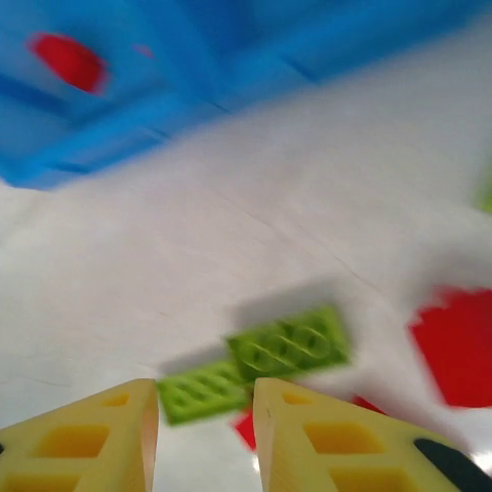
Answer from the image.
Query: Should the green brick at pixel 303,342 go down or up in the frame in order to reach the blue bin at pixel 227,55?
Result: Up.
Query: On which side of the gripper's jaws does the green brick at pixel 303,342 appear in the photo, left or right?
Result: Right.
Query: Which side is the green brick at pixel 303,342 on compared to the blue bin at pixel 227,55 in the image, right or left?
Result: Right.
